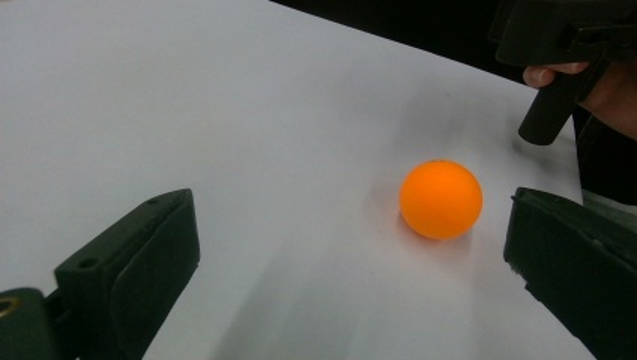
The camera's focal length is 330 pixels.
[request] Do you think point (200, 126) or point (514, 237) is closer to the camera?
[reply] Point (514, 237)
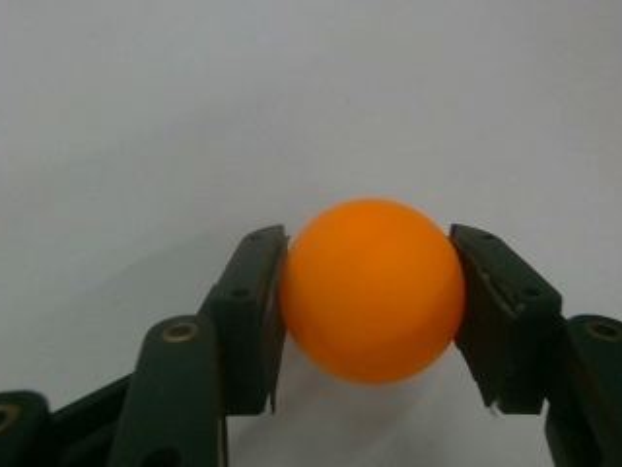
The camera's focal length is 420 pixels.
[request] Do you think point (428, 74) or point (521, 22) is closer to the camera?
[reply] Point (428, 74)
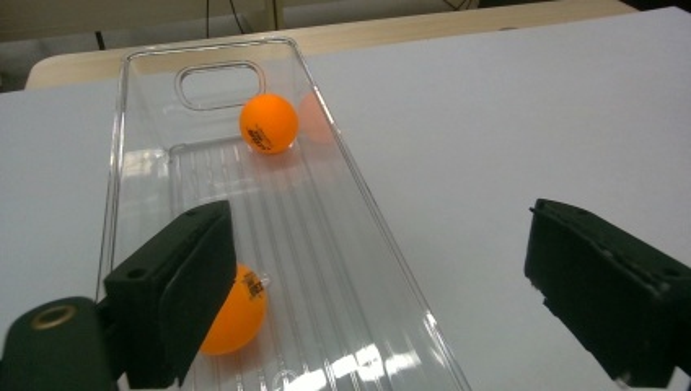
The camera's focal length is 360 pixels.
[request] Do you think point (35, 248) or point (96, 106) is closer to the camera?
[reply] Point (35, 248)
